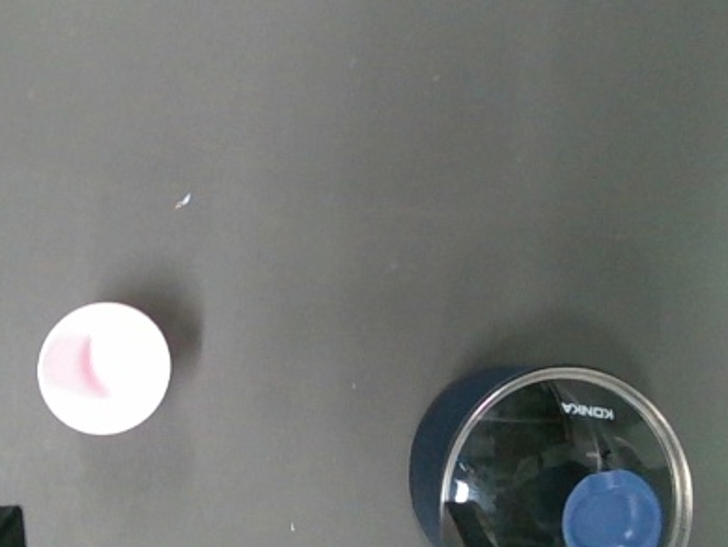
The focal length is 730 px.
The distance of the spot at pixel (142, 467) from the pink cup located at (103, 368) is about 8.9 cm.
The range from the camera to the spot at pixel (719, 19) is 62.4 cm.
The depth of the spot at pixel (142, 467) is 48.9 cm.
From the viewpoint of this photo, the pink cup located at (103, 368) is 44.4 cm away.
